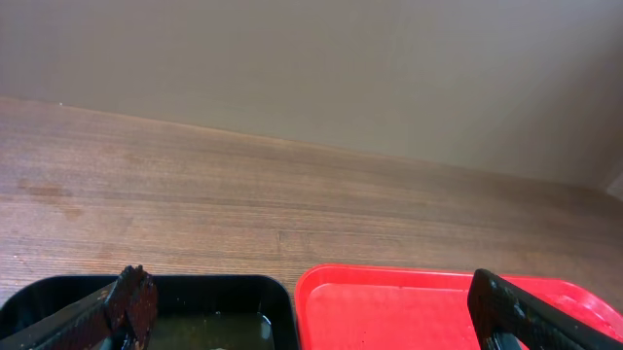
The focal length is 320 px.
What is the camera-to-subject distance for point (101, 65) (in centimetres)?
50.6

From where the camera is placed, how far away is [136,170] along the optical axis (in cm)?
41.8

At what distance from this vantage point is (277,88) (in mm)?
575

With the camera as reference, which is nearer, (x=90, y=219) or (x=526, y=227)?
(x=90, y=219)

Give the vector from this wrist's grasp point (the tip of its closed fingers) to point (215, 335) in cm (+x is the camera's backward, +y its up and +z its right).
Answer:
(-15.6, -9.5, -7.6)

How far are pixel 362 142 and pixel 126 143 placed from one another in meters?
0.431

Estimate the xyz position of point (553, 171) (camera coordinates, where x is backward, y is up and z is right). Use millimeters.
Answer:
(-807, 11, 624)

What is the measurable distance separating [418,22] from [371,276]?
0.456 metres

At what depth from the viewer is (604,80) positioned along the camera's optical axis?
27.10 inches

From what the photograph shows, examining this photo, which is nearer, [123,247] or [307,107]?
[123,247]

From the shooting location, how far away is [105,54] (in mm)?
499

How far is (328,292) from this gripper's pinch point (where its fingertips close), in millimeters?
239

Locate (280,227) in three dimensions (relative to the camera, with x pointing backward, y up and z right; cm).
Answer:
(-39.3, -6.4, -3.8)

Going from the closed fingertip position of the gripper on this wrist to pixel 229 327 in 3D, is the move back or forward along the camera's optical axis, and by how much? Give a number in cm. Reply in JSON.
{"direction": "forward", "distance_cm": 16.5}

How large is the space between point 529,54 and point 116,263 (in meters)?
0.773

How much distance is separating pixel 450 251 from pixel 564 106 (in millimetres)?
532

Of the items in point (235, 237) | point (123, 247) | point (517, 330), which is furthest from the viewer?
point (235, 237)

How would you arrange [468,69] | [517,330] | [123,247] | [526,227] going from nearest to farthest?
[517,330] < [123,247] < [526,227] < [468,69]

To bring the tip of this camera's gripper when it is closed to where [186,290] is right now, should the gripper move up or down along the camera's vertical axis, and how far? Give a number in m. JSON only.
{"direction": "down", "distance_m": 0.058}

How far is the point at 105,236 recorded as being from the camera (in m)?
0.312

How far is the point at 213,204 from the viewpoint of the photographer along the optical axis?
1.306ft

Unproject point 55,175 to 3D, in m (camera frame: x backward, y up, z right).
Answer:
(-0.371, 0.000, -0.304)

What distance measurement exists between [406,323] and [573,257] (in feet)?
1.280

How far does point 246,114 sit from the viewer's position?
590mm

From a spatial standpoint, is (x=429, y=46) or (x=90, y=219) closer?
(x=90, y=219)

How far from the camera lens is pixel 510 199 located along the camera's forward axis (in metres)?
0.649

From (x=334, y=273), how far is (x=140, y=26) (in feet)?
1.544
